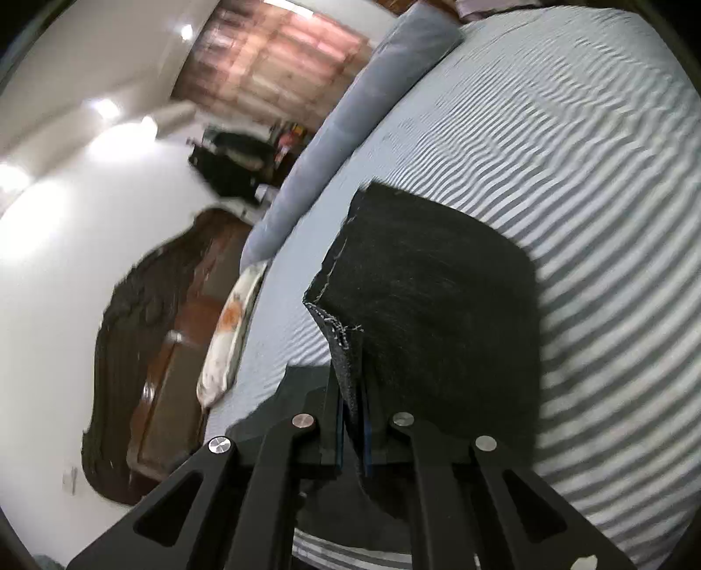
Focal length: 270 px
1. Find the distance between the surface at x=227, y=180 and the camera. Tell me briefly.
200 cm.
2. camera to the surface at x=294, y=75 distance pls
Tell me briefly.
About 227 cm.
3. How big is the depth gap between the surface at x=140, y=291 and the surface at x=410, y=143? Tell me briefly.
78 cm, approximately.
4. depth from camera for the surface at x=208, y=242
Tell me briefly.
Around 167 cm.
5. Is the surface at x=520, y=114 in front of the surface at x=242, y=83, as seen from the camera? (Y/N)
Y
6. If I drew a straight line from the surface at x=140, y=291 to the surface at x=242, y=83, how long would it be? Answer in a sentence.
I get 276 cm.
